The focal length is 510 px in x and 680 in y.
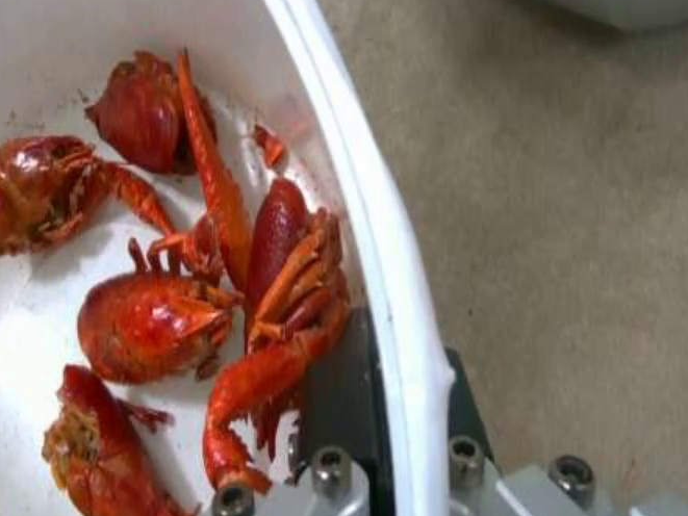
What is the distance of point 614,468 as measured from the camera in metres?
0.63

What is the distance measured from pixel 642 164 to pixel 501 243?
176 millimetres

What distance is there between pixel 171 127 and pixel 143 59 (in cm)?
2.5

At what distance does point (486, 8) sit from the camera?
692 millimetres

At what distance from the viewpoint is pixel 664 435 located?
2.008 ft

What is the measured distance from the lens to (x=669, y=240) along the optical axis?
61.5 centimetres

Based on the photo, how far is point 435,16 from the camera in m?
0.71

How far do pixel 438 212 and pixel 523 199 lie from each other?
10.9 centimetres

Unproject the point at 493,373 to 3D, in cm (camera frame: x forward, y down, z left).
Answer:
(68.0, 11.7, -20.0)

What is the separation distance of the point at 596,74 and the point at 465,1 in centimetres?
18.1

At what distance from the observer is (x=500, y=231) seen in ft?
2.23

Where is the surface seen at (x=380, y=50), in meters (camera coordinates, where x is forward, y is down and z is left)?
(0.737, -0.218, -0.051)

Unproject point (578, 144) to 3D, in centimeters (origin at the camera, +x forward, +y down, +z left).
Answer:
(65.1, -10.6, -29.2)

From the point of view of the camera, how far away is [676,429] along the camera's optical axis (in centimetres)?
60.8

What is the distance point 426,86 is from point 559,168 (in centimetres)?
19.2

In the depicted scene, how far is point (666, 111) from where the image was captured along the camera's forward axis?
621 mm

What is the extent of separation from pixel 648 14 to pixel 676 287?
9.32 inches

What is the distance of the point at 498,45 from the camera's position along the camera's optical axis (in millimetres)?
685
